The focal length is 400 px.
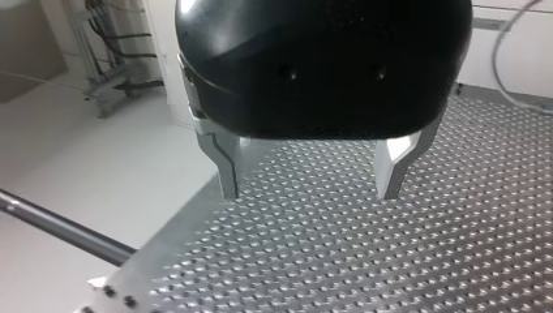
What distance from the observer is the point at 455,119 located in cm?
69.1

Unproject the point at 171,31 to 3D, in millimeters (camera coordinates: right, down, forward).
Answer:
(-460, -575, 1670)

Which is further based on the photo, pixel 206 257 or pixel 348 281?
pixel 206 257

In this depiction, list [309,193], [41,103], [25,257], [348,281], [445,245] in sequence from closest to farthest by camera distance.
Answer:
1. [348,281]
2. [445,245]
3. [309,193]
4. [25,257]
5. [41,103]

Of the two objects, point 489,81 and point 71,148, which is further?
point 71,148

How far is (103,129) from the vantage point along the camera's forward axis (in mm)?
2044

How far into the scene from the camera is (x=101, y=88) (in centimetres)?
204.6

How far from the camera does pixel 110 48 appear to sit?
6.867ft

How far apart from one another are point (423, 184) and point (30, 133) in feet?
7.001

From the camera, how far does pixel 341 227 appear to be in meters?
0.500

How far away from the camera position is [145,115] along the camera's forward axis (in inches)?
84.47

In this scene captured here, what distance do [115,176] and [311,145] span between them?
133.6 centimetres

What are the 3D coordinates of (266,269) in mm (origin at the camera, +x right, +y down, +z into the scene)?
(-16, 115, 454)

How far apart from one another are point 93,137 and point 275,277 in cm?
183.4

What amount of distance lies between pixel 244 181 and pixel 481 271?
1.059ft

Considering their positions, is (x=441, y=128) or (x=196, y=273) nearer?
(x=196, y=273)

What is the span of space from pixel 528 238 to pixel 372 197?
18.8 centimetres

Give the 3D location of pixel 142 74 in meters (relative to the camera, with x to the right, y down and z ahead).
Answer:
(-0.766, -0.521, 2.204)

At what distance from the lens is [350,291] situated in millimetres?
427

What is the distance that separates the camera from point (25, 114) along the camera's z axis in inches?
87.90

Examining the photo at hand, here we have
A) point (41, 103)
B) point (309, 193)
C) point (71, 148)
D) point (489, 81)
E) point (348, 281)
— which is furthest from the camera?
point (41, 103)

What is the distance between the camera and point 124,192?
1646 mm
